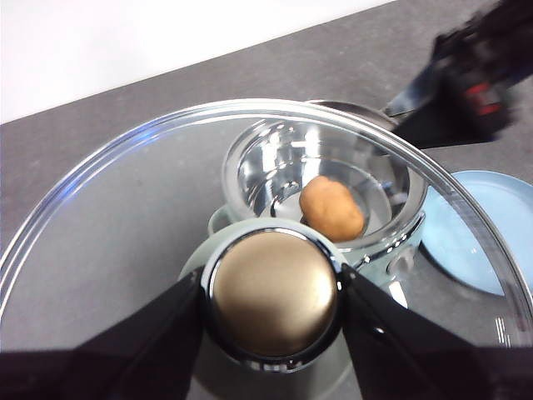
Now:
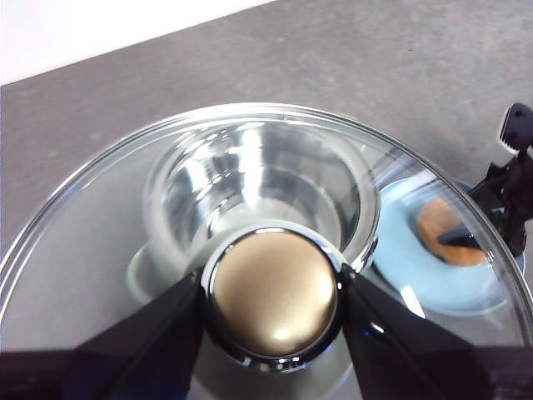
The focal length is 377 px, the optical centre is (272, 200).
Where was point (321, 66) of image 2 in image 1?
[378, 75]
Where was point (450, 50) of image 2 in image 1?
hidden
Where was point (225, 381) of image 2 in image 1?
moved
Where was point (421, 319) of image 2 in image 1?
on the gripper
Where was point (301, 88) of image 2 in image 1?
[359, 94]
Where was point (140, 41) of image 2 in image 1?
[216, 56]
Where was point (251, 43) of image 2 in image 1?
[314, 56]
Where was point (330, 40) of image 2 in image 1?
[387, 52]
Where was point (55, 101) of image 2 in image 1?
[145, 105]
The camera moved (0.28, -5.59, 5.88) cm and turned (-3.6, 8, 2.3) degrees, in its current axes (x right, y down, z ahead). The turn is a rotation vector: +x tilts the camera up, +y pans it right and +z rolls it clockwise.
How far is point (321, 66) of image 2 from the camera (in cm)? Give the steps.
Match in image 1: (378, 75)
Lens distortion: small
Without the rotation = (378, 75) rotated by (3.6, -8, -2.3) degrees = (319, 49)
Shift in y = 49 − 66 = -17 px
Pixels from centre = 49 − 200 = -151 px
Depth = (focal length × move down − pixels from centre × move ahead) ÷ shift = (377 × (-5.59) − (-151) × 5.88) ÷ (-17) = (-2107.43 − (-887.88)) ÷ (-17) = -1219.55 ÷ (-17) = 71.7 cm
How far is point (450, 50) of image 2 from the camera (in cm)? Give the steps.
Match in image 1: hidden, so can't triangulate
Depth by eye ≈ 75.0 cm
